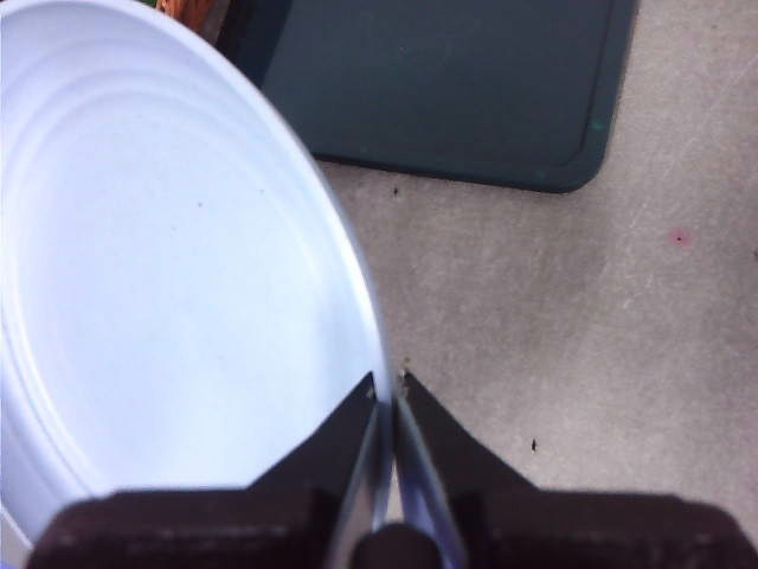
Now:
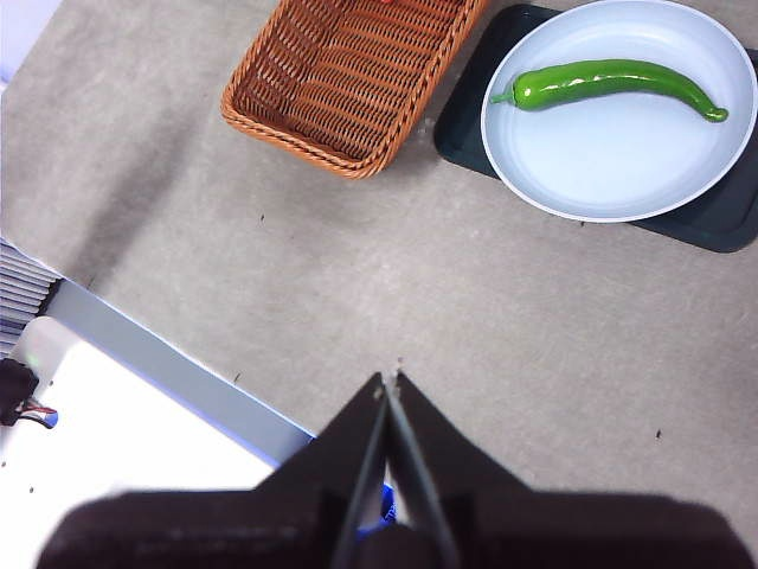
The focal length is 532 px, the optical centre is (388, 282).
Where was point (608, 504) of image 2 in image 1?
on the gripper
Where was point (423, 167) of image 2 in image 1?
hidden
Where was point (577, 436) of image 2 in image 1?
hidden
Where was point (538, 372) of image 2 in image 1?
hidden
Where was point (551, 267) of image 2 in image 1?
[368, 254]
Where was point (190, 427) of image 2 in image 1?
out of view
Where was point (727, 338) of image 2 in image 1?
[591, 300]
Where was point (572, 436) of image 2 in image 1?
hidden
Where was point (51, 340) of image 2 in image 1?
out of view
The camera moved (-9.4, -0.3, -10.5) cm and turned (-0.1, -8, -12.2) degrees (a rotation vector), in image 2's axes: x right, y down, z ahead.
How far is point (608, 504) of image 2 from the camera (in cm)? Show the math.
Match in image 1: it moves with the camera, so can't triangulate
Depth ~ 5.7 cm
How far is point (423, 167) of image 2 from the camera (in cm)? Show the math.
Match in image 1: hidden, so can't triangulate
Depth ~ 48.7 cm
